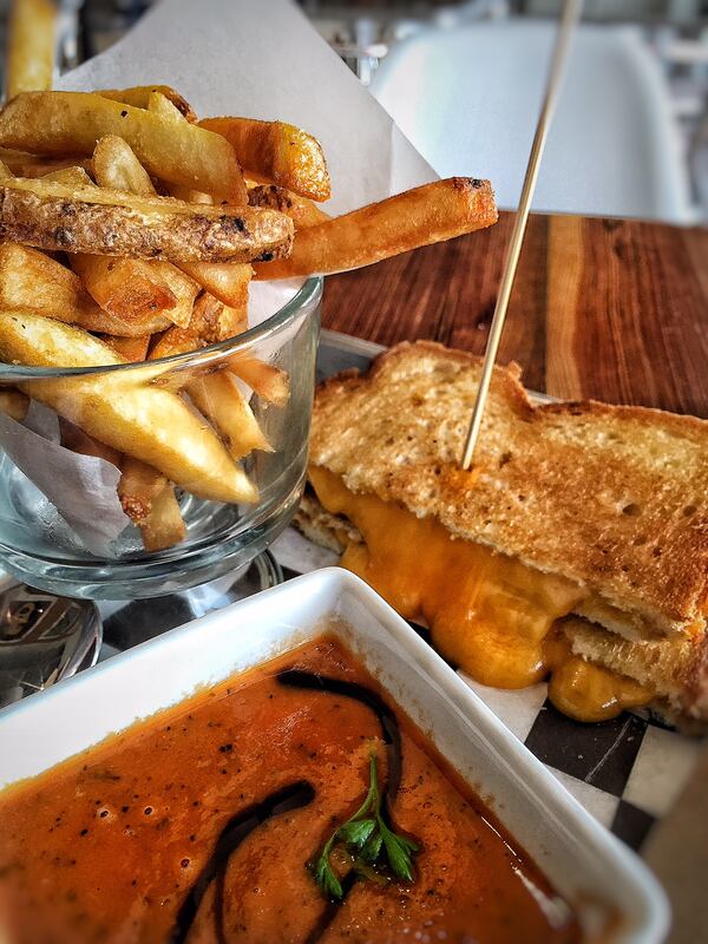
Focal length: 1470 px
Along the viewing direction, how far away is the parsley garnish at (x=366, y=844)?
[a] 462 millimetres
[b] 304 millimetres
b
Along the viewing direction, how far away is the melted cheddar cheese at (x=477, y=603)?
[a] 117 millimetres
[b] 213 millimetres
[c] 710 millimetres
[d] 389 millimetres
d
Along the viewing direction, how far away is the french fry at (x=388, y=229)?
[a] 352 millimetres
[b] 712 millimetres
a
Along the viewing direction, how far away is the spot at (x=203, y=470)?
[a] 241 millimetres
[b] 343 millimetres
b
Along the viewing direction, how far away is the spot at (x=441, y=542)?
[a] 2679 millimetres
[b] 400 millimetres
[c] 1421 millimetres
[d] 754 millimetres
b
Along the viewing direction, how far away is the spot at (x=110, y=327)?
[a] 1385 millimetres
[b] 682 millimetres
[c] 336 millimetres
c
